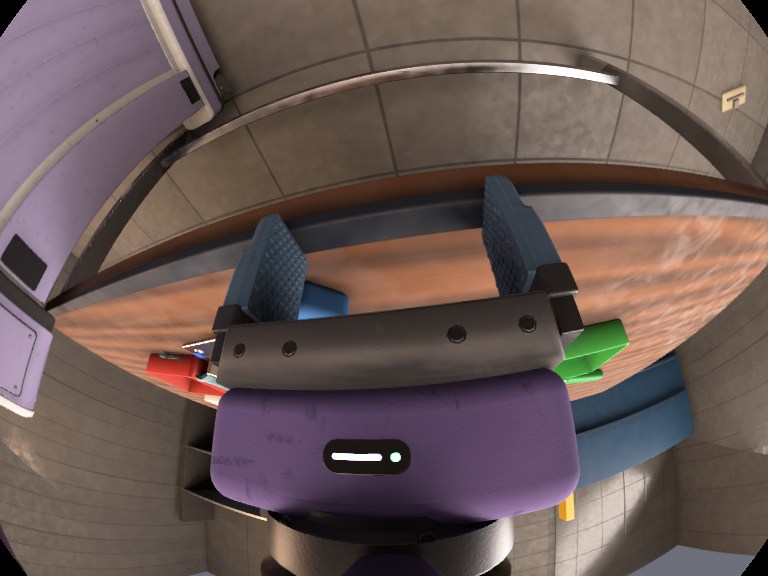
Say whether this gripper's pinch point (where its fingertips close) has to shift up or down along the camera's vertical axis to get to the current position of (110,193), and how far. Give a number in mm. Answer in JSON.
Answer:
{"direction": "up", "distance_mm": 126}

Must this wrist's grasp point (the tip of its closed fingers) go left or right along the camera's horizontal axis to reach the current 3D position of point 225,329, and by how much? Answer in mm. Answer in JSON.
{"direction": "left", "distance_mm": 56}

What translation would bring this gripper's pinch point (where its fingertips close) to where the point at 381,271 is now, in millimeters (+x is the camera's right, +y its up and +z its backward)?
(-2, -21, -40)

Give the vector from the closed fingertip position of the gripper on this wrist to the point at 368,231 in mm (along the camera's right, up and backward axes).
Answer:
(-8, -4, -5)

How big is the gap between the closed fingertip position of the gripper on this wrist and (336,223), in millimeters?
23

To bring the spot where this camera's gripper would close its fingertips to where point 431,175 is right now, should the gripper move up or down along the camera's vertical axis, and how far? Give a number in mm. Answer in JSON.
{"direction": "up", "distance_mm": 33}

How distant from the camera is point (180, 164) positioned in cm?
81.2

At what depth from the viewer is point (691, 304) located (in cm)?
23.0

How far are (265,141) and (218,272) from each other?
858 mm

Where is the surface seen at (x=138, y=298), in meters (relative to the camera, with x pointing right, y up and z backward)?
(-0.236, -0.010, -0.192)

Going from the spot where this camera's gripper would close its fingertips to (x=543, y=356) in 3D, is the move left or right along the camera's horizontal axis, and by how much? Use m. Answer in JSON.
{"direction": "right", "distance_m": 0.036}

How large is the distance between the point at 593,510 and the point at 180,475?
366.4cm

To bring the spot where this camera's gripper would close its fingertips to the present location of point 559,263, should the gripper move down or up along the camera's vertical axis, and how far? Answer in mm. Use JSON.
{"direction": "down", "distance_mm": 24}

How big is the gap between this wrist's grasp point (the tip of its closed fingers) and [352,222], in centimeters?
1.5

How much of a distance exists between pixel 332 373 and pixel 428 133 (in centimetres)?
92.6

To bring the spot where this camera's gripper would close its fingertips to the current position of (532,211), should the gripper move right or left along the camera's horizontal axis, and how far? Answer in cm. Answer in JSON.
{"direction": "right", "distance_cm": 5.4}

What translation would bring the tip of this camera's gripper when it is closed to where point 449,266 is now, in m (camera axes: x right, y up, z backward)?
(0.039, -0.018, -0.036)

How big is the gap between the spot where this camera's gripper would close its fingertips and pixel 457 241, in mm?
44

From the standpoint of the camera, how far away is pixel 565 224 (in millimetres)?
131

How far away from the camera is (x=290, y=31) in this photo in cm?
49.9
